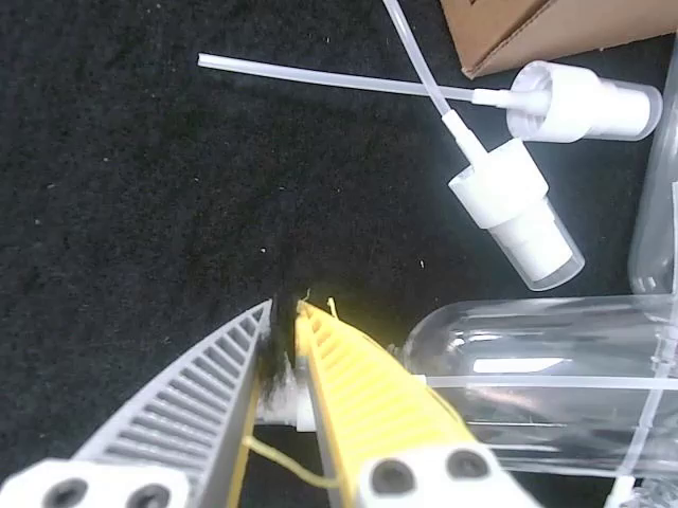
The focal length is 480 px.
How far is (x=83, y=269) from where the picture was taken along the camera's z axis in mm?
138

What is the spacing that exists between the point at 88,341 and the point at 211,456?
2.78 inches

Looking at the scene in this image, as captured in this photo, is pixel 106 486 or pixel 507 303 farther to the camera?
pixel 507 303

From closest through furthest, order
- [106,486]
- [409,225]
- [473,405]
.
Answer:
1. [106,486]
2. [473,405]
3. [409,225]

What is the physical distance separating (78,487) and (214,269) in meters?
0.08

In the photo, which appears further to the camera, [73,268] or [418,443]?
[73,268]

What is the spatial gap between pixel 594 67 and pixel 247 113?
12.1cm

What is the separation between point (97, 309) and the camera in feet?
0.45

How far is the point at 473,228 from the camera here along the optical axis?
15.5cm

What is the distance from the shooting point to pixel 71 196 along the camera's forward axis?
0.14 meters

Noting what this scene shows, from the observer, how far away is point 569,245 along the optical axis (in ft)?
0.48

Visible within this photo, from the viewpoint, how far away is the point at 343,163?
0.15 m

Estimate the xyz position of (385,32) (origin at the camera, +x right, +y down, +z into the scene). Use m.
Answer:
(0.019, -0.072, 0.160)

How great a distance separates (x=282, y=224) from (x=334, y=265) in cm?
2.0

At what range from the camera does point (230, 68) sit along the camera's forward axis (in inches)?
5.94

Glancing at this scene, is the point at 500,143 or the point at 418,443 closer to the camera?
the point at 418,443

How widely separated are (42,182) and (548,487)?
176 mm

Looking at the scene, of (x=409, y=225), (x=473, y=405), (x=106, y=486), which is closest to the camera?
(x=106, y=486)

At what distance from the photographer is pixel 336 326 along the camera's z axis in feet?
0.40

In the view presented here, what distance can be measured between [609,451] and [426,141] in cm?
10.1

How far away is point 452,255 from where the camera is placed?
0.15m

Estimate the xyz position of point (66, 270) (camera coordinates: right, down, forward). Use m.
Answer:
(-0.074, 0.006, 0.138)

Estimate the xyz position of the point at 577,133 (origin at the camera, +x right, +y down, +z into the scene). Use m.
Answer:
(0.078, -0.036, 0.151)
